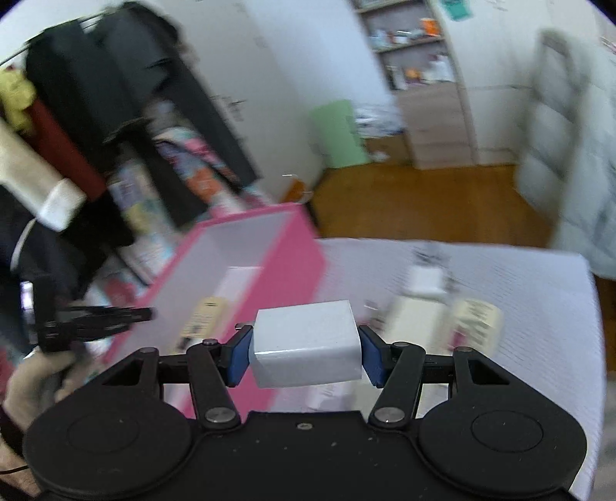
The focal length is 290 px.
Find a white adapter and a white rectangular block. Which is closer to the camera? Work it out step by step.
White adapter: pixel (426, 279), depth ≈ 29.6 cm
White rectangular block: pixel (306, 343), depth ≈ 12.2 cm
Compare the depths: 12.2 < 29.6
Closer: white rectangular block
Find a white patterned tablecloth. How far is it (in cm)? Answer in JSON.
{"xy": [539, 301], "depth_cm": 23.0}
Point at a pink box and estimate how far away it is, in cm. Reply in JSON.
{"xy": [297, 254], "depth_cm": 35.5}
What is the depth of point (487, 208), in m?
1.352
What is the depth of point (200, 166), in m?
1.095
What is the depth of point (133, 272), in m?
0.846
